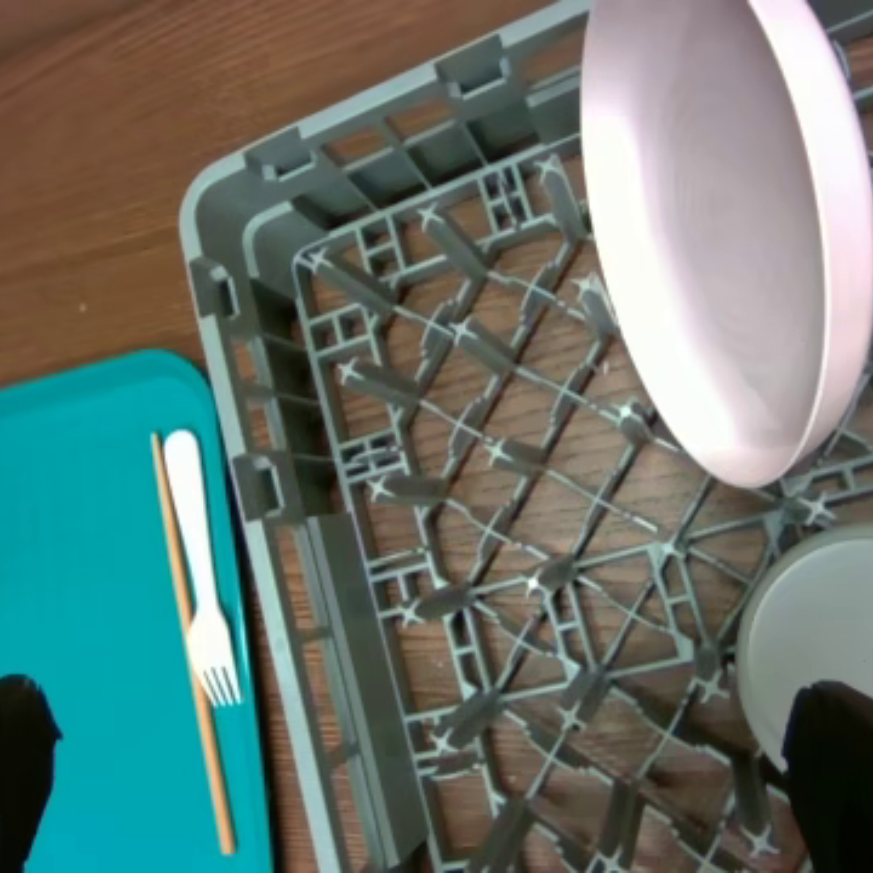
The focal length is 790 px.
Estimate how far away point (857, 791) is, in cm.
8.1
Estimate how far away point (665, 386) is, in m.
0.331
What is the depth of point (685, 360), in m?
0.323
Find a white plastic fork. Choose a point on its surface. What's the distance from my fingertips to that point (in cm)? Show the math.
Where the fingertips would meet: at (415, 722), depth ≈ 9.5 cm
White plastic fork: at (212, 653), depth ≈ 43.7 cm
Ahead = object depth - fingertip depth = 43.7 - 9.5 = 34.2 cm
Right of the fingertips ≈ -11.4 cm
Down from the fingertips ≈ 8.8 cm
Distance = √(ahead² + right² + down²) = √(34.2² + (-11.4)² + 8.8²) = 37.1 cm
